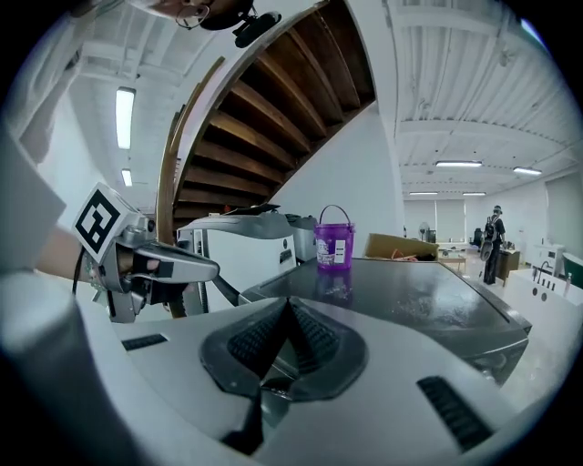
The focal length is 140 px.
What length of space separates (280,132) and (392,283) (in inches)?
57.03

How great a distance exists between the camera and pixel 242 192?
5.517 ft

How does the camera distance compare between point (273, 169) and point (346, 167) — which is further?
point (273, 169)

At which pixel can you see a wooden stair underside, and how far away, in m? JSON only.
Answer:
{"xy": [274, 119], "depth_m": 0.991}

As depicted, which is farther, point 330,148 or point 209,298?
point 330,148

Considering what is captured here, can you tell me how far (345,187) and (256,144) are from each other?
1.05m

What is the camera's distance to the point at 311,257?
1254mm

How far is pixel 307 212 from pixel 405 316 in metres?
1.59

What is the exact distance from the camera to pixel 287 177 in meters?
1.79

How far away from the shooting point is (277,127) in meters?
1.10

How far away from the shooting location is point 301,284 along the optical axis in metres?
0.37

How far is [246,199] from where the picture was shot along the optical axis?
1.88m

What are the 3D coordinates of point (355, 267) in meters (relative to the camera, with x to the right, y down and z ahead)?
(0.247, 0.141, 0.498)

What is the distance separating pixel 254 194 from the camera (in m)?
1.81

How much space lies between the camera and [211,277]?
0.17m

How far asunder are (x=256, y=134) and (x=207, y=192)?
841mm

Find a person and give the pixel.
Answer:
(494, 238)

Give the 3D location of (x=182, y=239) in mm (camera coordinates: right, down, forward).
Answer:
(-595, 48, 631)

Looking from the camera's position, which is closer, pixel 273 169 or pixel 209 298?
pixel 209 298
